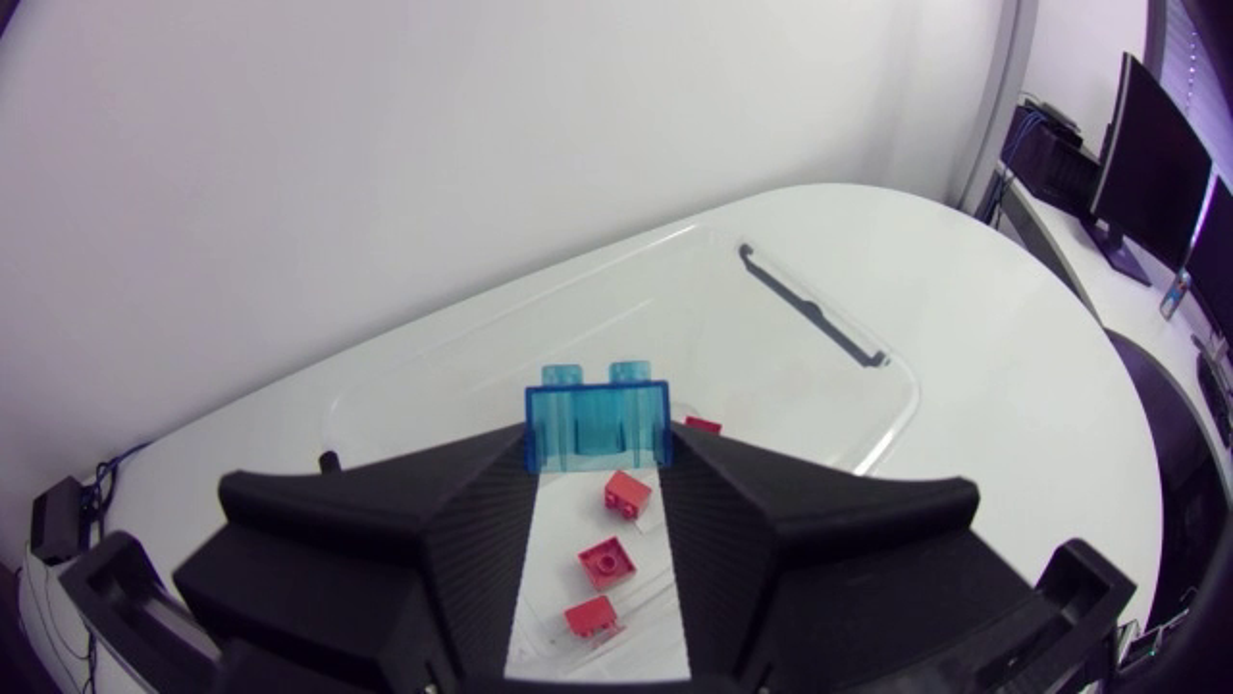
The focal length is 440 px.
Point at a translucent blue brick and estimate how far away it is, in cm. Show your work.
Location: (598, 425)
Edges: (526, 419), (667, 413)
Apparent span = sqrt((667 - 526)^2 + (419 - 413)^2) = 141 px
True span ≈ 3.2 cm
Distance = focal length * true span / apparent span = 440 * 3.2 / 141 = 10.0 cm
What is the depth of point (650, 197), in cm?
56.5
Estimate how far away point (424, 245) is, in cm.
44.7
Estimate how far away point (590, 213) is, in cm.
53.4
